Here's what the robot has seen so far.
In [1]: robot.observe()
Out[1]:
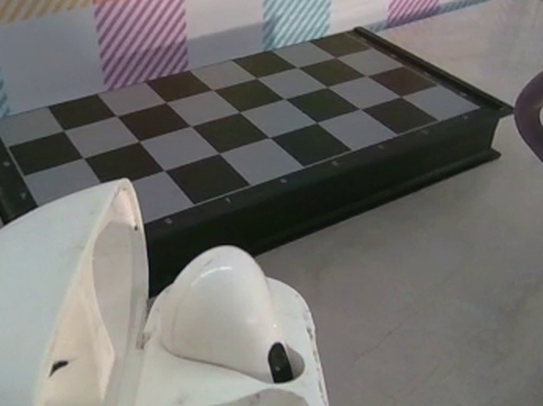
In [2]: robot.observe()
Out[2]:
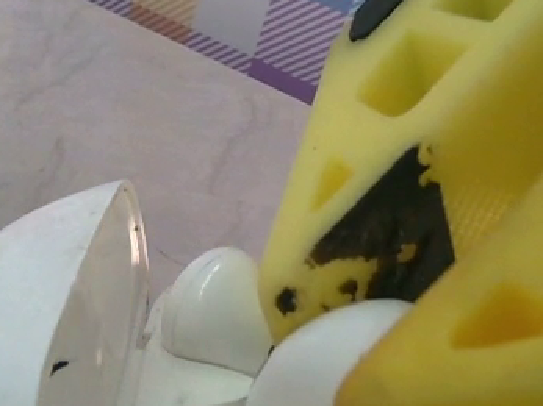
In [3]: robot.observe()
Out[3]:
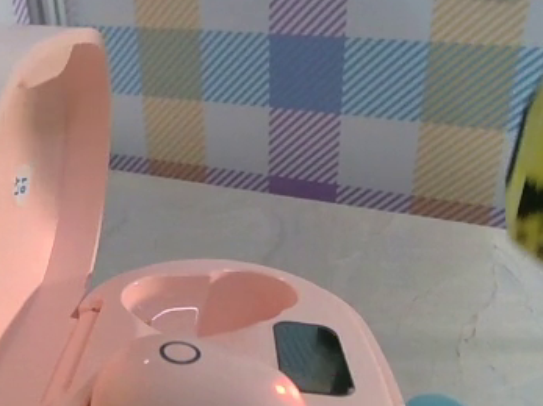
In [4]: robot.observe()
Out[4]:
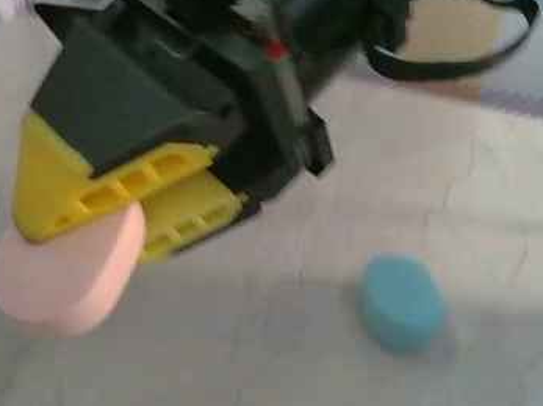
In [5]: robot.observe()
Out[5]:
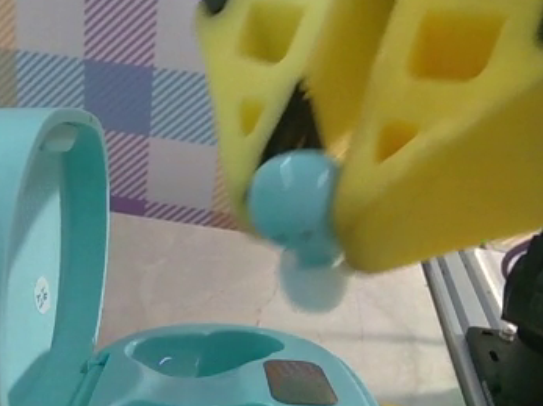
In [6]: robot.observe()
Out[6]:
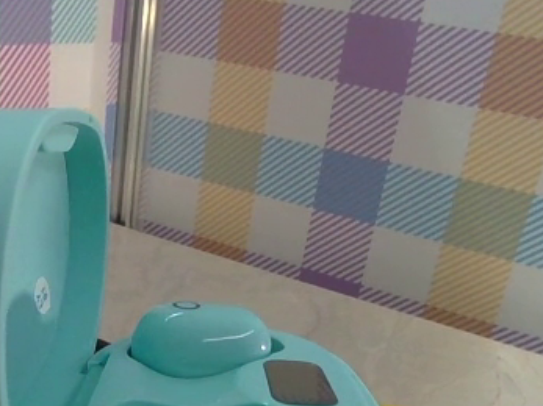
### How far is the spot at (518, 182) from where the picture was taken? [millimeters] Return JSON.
{"answer_mm": 763}

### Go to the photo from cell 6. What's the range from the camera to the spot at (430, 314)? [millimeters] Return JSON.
{"answer_mm": 836}

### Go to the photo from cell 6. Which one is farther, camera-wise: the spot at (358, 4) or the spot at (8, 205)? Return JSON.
{"answer": "spot at (358, 4)"}

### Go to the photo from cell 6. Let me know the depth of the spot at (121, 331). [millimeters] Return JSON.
{"answer_mm": 614}

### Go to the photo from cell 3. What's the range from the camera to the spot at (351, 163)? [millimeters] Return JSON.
{"answer_mm": 740}

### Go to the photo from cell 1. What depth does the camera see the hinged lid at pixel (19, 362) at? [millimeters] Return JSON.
{"answer_mm": 48}

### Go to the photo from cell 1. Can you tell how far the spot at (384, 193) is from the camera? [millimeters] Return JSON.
{"answer_mm": 437}

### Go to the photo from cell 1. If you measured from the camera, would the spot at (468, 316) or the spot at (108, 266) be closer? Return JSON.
{"answer": "spot at (108, 266)"}

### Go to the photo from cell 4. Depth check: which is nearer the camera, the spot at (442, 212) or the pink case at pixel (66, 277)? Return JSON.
{"answer": "pink case at pixel (66, 277)"}

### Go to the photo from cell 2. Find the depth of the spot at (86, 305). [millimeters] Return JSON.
{"answer_mm": 58}

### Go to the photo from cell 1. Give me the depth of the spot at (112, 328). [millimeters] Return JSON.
{"answer_mm": 69}

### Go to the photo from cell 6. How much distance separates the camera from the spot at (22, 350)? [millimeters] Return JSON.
{"answer_mm": 81}

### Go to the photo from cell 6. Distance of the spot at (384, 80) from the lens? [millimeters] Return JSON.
{"answer_mm": 793}

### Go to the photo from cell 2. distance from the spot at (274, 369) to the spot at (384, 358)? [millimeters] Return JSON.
{"answer_mm": 16}

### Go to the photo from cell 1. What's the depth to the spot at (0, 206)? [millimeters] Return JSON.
{"answer_mm": 402}

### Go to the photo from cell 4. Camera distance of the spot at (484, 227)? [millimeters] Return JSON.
{"answer_mm": 451}

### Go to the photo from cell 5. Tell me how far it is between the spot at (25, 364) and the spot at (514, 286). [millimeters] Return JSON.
{"answer_mm": 425}

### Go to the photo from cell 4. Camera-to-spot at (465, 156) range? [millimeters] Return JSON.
{"answer_mm": 531}

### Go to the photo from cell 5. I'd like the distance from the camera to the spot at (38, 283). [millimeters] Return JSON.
{"answer_mm": 84}

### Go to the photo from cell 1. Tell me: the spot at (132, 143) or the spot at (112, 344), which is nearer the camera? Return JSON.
{"answer": "spot at (112, 344)"}

